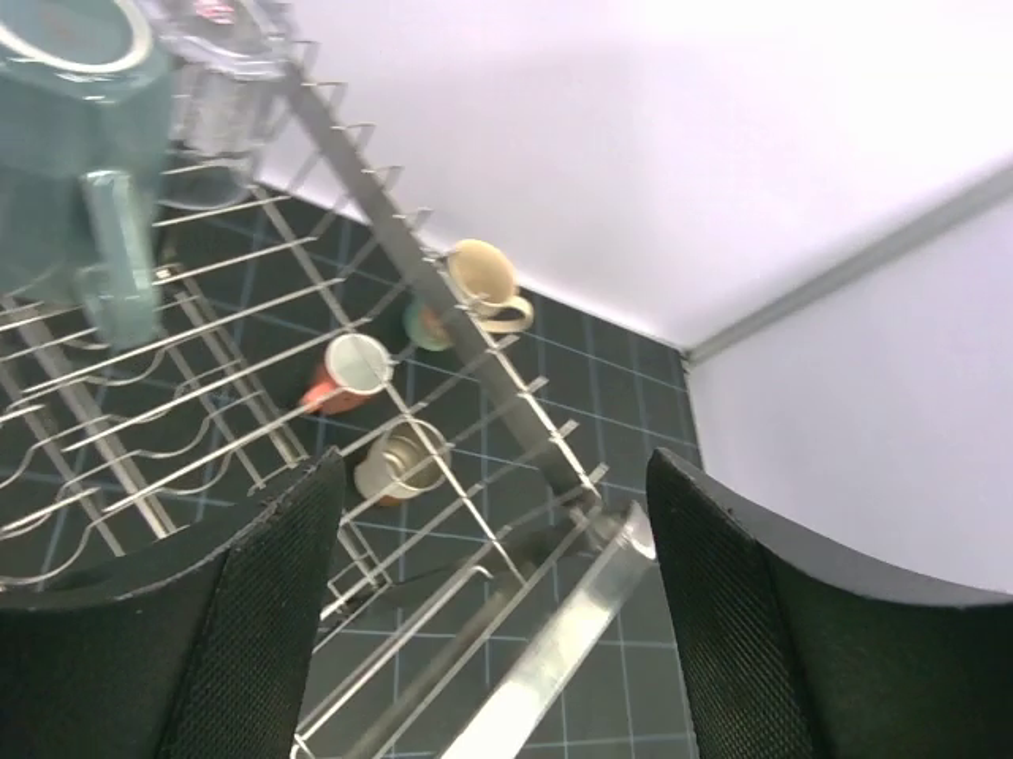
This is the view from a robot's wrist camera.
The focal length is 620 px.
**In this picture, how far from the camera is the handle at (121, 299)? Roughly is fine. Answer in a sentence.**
Measured from the camera, the handle at (121, 299) is 22 cm away.

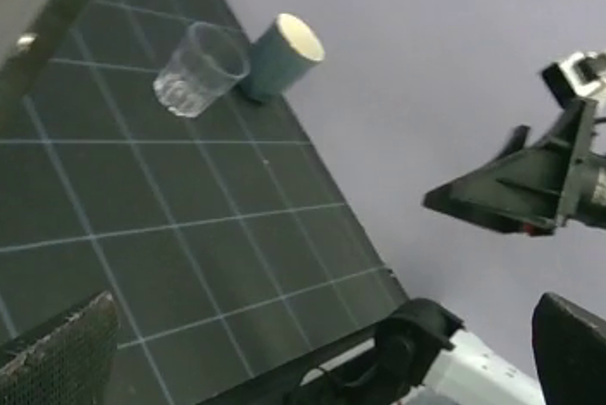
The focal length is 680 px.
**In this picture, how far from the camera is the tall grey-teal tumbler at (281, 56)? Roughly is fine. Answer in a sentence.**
Measured from the camera, the tall grey-teal tumbler at (281, 56) is 92 cm away.

